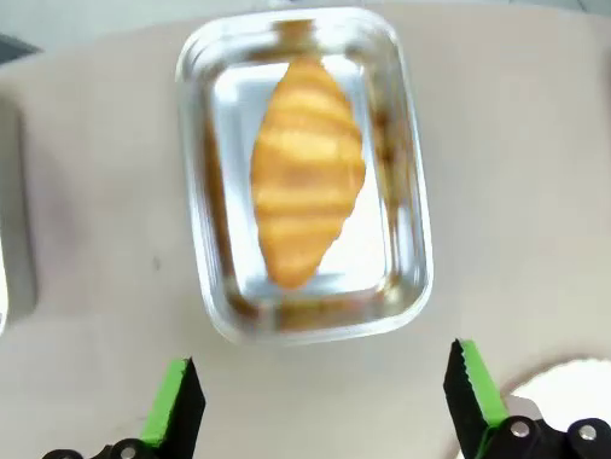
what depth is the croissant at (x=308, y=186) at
9.5 inches

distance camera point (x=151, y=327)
11.2 inches

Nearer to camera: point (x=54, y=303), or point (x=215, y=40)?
point (x=215, y=40)

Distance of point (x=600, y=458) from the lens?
2.7 inches

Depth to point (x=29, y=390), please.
11.0 inches

